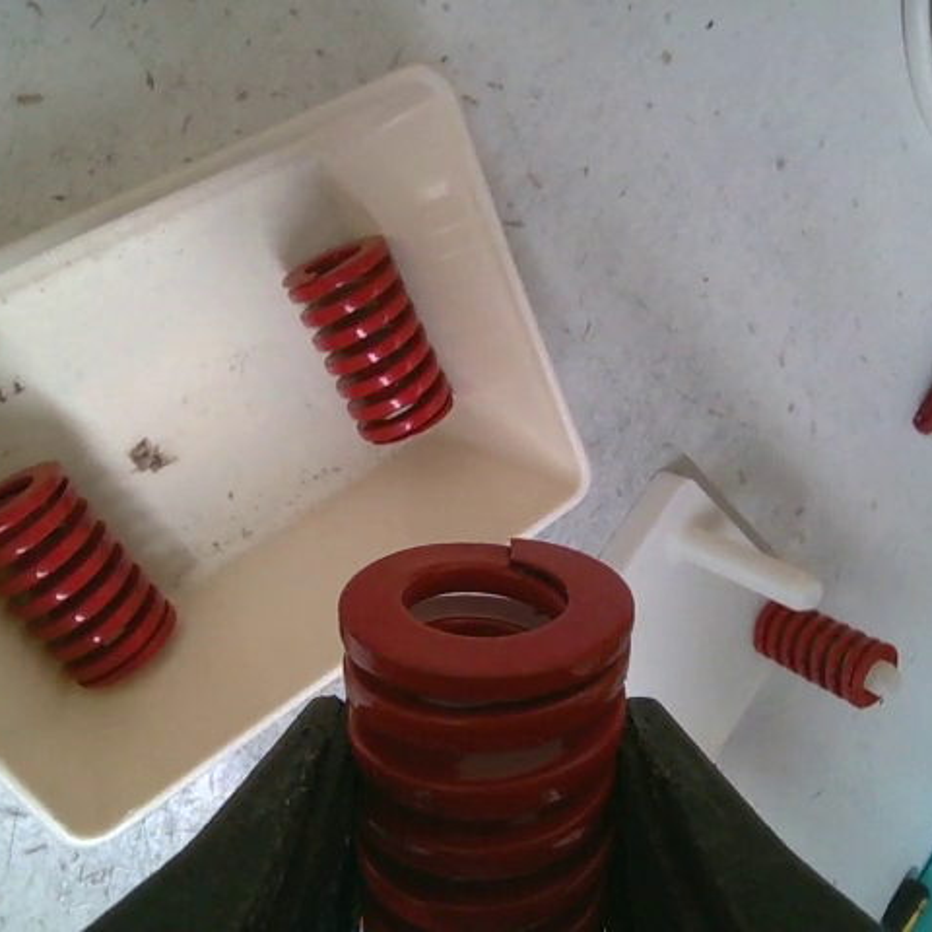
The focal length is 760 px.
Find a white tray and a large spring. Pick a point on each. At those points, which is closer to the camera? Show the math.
White tray: pixel (136, 321), depth ~ 19.5 cm
Large spring: pixel (486, 651), depth ~ 7.5 cm
Comparison: 7.5 < 19.5
Closer: large spring
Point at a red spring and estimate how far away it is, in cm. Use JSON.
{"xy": [30, 534], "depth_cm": 17.0}
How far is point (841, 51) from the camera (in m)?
0.302
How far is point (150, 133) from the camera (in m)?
0.190
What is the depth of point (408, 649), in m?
0.075
